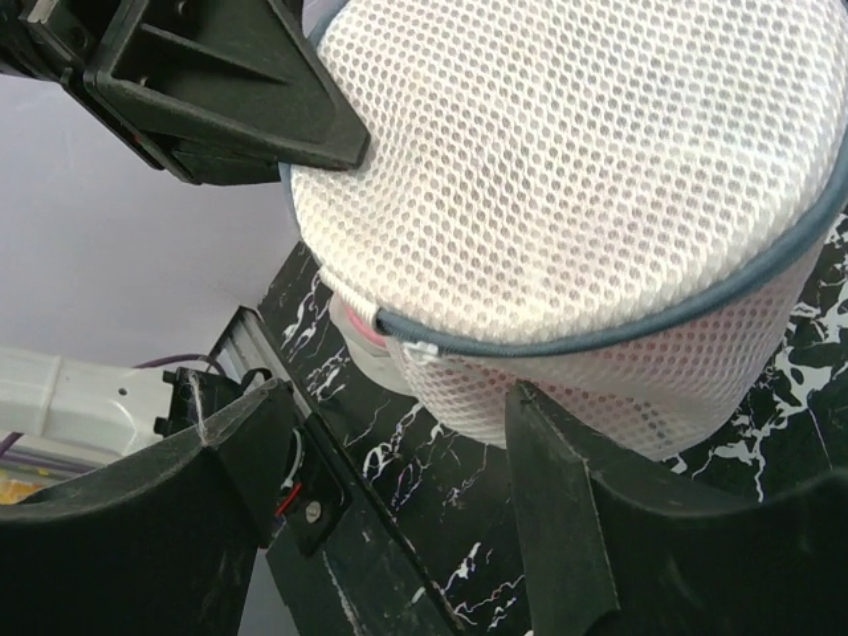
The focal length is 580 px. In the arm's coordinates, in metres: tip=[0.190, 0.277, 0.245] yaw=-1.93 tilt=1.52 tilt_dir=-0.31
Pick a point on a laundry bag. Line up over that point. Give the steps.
Laundry bag: at (566, 237)
Where the gripper would land: (723, 550)
Gap right in the picture ≈ 0.049 m, after correcting for the viewing angle (in raw pixels, the point is left of the landing spot)
Gap up in the picture ≈ 0.030 m
Picture right, in the arm's axes = (cos(yaw), sin(yaw)) = (cos(-1.93), sin(-1.93)) = (-0.352, -0.936)
Picture up, in the arm's axes = (-sin(yaw), cos(yaw)) = (0.936, -0.352)
Move = gap right × picture right + gap up × picture up = 0.049 × (-0.352, -0.936) + 0.030 × (0.936, -0.352) = (0.011, -0.056) m
Goal = tip + move = (0.190, 0.277) + (0.011, -0.056) = (0.201, 0.221) m
Length of the move = √(0.011² + (-0.056)²) = 0.057 m
Lined up before the move (within 0.02 m)? 0.057 ≥ 0.02, so no
